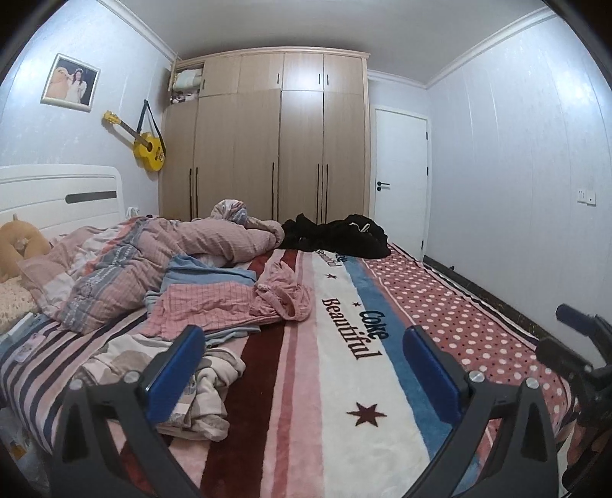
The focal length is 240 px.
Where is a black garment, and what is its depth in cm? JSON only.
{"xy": [343, 236], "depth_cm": 117.1}
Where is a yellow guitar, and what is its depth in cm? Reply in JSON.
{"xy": [147, 146], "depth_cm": 166.2}
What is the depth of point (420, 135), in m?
2.544
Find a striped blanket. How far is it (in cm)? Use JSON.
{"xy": [330, 412], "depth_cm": 29.3}
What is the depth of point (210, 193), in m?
2.109
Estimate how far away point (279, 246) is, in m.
1.314
